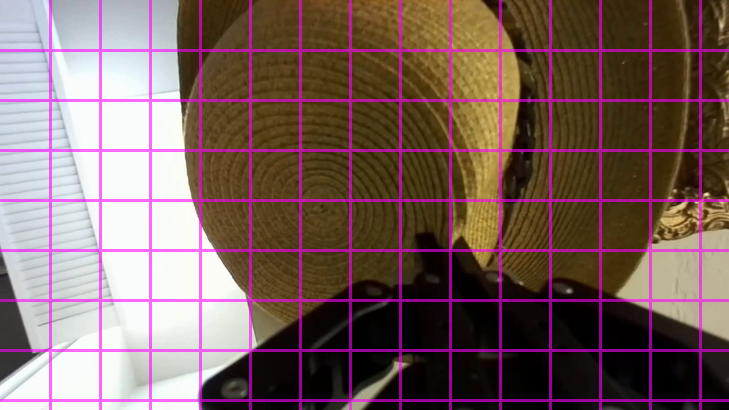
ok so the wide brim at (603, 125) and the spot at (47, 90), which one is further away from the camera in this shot the spot at (47, 90)
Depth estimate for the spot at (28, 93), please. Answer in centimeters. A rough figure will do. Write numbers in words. one hundred forty-nine centimetres
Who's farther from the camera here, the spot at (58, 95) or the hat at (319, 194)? the spot at (58, 95)
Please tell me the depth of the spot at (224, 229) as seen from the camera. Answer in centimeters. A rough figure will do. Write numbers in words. nineteen centimetres
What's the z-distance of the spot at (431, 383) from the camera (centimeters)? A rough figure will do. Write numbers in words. eight centimetres
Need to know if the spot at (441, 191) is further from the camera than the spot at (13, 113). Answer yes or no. no
